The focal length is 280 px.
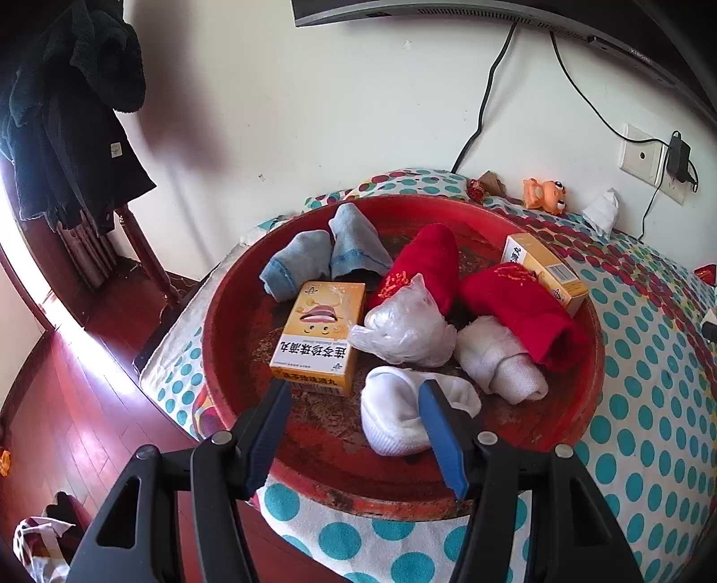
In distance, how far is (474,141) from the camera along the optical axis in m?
0.359

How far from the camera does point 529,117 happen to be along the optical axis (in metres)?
0.281

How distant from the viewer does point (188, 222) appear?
2.872 feet

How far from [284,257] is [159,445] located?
38.51 inches

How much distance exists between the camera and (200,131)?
552 millimetres

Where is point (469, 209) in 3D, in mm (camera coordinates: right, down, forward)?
(137, -118, 290)

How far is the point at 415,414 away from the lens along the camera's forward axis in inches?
5.04

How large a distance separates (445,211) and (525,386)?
24.0 cm

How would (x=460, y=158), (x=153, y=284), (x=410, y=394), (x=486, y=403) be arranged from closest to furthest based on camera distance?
(x=410, y=394) → (x=486, y=403) → (x=460, y=158) → (x=153, y=284)

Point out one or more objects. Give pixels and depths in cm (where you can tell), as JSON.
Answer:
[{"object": "yellow carton", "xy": [320, 332], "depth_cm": 18.8}, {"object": "round red tray", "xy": [578, 417], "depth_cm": 11.0}, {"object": "clear plastic bag", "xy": [403, 332]}]

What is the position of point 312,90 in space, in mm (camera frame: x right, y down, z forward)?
(-79, -414, 396)

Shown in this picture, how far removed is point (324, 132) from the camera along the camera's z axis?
0.458 m

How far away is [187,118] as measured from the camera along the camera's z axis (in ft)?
1.737

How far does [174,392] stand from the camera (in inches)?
14.26

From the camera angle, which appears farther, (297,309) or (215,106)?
(215,106)

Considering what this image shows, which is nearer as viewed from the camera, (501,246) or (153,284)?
(501,246)

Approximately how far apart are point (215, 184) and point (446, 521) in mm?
875

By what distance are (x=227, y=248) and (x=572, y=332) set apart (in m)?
0.974
